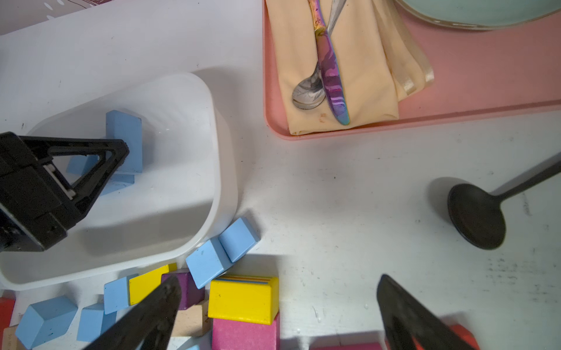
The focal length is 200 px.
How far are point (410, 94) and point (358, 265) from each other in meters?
0.158

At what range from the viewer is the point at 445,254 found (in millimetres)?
169

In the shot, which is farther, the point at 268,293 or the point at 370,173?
the point at 370,173

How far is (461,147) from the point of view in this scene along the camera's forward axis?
0.184m

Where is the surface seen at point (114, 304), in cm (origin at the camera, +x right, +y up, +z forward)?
(-17.4, -13.0, 20.8)

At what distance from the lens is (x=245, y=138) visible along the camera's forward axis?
0.235 metres

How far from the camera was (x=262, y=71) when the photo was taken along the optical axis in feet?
0.826

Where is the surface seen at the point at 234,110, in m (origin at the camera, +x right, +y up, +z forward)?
(-0.055, 0.074, 0.247)

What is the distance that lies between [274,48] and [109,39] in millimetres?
300

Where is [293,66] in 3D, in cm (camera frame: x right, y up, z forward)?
(1.7, 11.7, 22.9)

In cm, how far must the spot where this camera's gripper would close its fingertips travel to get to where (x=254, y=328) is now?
11.1

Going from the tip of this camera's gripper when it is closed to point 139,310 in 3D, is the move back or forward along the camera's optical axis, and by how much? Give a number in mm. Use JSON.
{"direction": "back", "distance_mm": 24}

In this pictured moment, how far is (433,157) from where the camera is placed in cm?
18.7

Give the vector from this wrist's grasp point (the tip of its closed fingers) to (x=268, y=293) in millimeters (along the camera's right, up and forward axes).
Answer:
(-9, -43, 70)

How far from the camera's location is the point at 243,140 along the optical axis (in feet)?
0.770

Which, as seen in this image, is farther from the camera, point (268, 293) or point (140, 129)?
point (140, 129)

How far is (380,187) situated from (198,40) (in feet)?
1.005

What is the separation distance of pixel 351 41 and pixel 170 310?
26.9cm

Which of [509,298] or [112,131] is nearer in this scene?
[509,298]

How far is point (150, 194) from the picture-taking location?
0.242 m

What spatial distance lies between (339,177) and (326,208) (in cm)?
3.3

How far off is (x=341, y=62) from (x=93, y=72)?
39.0 cm

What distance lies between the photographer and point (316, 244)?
0.192 meters

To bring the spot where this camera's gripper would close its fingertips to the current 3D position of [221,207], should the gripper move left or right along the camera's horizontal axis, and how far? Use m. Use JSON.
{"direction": "left", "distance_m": 0.047}

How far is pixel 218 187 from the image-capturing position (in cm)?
15.5
